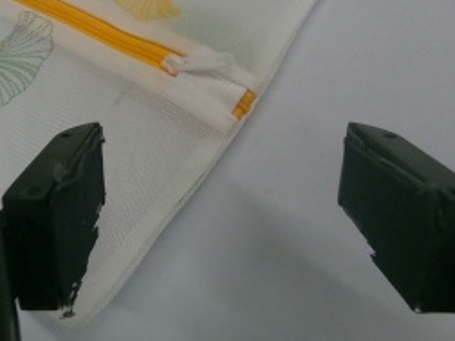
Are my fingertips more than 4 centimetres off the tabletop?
no
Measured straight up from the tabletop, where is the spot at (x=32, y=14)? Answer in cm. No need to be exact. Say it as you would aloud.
zero centimetres
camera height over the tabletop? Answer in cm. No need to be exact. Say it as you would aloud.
thirteen centimetres
